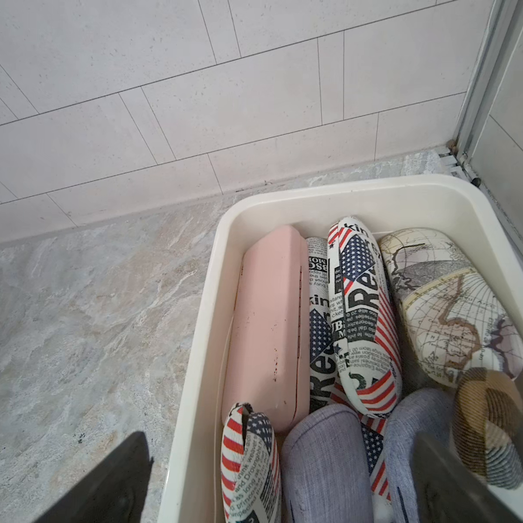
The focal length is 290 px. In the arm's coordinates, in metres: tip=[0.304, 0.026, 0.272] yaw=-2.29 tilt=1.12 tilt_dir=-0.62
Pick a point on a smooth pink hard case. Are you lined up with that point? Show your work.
Smooth pink hard case: pixel (273, 327)
Where the gripper would land if it went straight down: (309, 476)
Error right in the image ≈ -0.022 m
Error up in the image ≈ 0.089 m
Image right, in the arm's axes = (cos(yaw), sin(yaw)) = (cos(-2.29), sin(-2.29)) = (-0.659, -0.752)
Image up, in the arm's axes = (-sin(yaw), cos(yaw)) = (0.752, -0.659)
Move = error right * image right + error up * image up = -0.022 * (-0.659, -0.752) + 0.089 * (0.752, -0.659) = (0.081, -0.042) m
Goal = tip + move = (0.304, 0.026) + (0.081, -0.042) = (0.385, -0.016) m
Length of the move = sqrt(0.081^2 + (-0.042)^2) = 0.091 m
Lined up (within 0.02 m)? 0.091 >= 0.02, so no
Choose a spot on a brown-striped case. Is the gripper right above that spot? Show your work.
Brown-striped case: pixel (490, 425)
Where the gripper would land if it went straight down: (309, 476)
Error right in the image ≈ 0.089 m
Error up in the image ≈ 0.015 m
Image right, in the arm's axes = (cos(yaw), sin(yaw)) = (cos(-2.29), sin(-2.29)) = (-0.659, -0.752)
Image up, in the arm's axes = (-sin(yaw), cos(yaw)) = (0.752, -0.659)
Move = error right * image right + error up * image up = 0.089 * (-0.659, -0.752) + 0.015 * (0.752, -0.659) = (-0.047, -0.077) m
Goal = tip + move = (0.304, 0.026) + (-0.047, -0.077) = (0.257, -0.051) m
Length of the move = sqrt((-0.047)^2 + (-0.077)^2) = 0.090 m
Lined up (within 0.02 m)? 0.090 >= 0.02, so no
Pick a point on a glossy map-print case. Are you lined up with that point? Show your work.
Glossy map-print case: pixel (453, 303)
Where the gripper would land if it went straight down: (309, 476)
Error right in the image ≈ 0.105 m
Error up in the image ≈ 0.092 m
Image right, in the arm's axes = (cos(yaw), sin(yaw)) = (cos(-2.29), sin(-2.29)) = (-0.659, -0.752)
Image up, in the arm's axes = (-sin(yaw), cos(yaw)) = (0.752, -0.659)
Move = error right * image right + error up * image up = 0.105 * (-0.659, -0.752) + 0.092 * (0.752, -0.659) = (0.000, -0.140) m
Goal = tip + move = (0.304, 0.026) + (0.000, -0.140) = (0.304, -0.114) m
Length of the move = sqrt(0.000^2 + (-0.140)^2) = 0.140 m
Lined up (within 0.02 m)? 0.140 >= 0.02, so no
